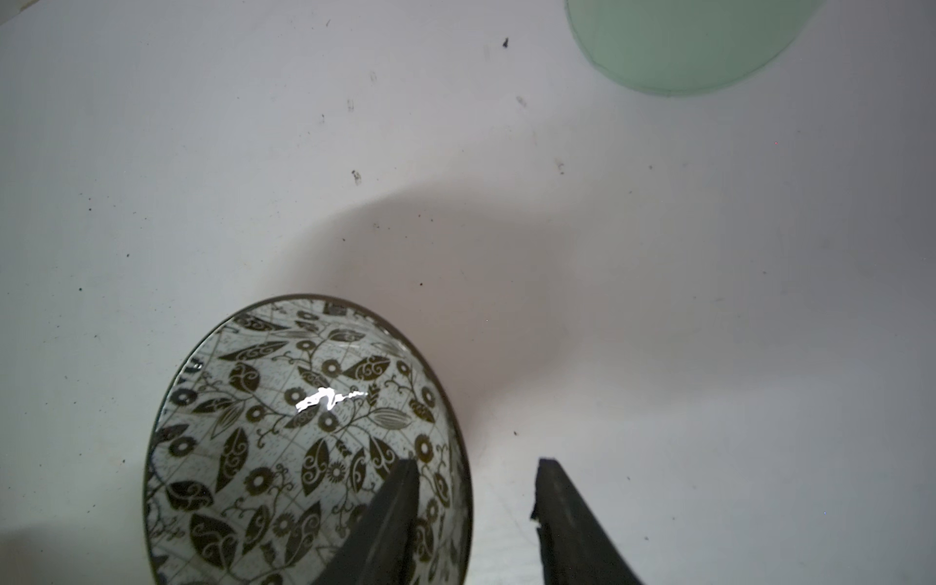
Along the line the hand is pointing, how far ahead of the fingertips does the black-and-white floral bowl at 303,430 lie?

4.7 centimeters

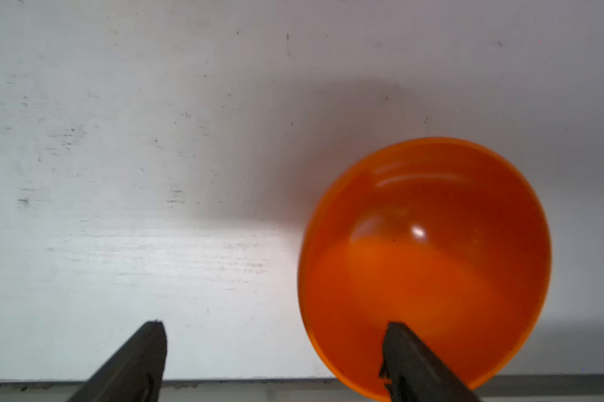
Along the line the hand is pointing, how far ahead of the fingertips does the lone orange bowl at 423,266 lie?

6.3 centimeters

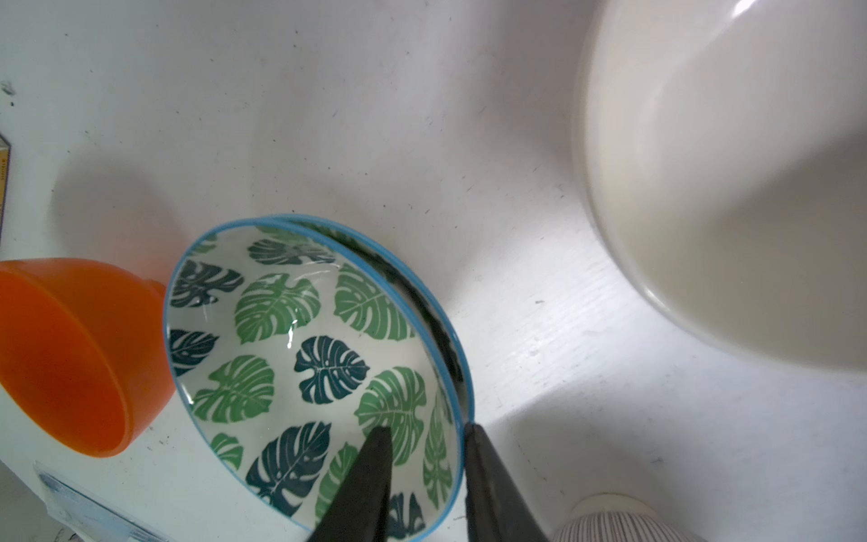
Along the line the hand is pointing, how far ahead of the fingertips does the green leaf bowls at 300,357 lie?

5.6 centimeters

